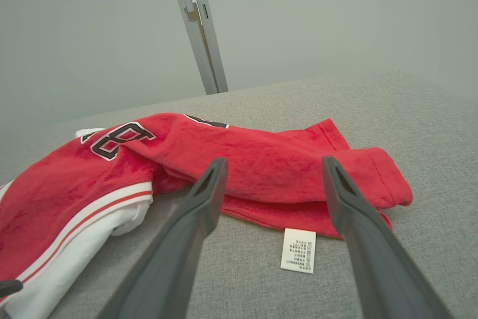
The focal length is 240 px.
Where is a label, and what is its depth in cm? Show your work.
Pixel: (298, 250)
Endpoints: (296, 271), (301, 230)
Size in pixels = √((301 − 296)² + (271 − 230)²) = 41 px
True size ≈ 3.0 cm
Distance = focal length × true size ÷ size in pixels = 240 × 3.0 ÷ 41 = 17.6 cm
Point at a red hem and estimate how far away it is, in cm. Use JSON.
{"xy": [294, 184], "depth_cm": 20.0}
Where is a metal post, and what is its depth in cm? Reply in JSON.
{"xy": [200, 31], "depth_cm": 67.5}
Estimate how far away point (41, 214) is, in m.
0.211
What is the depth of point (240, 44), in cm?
70.5
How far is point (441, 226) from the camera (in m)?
0.195
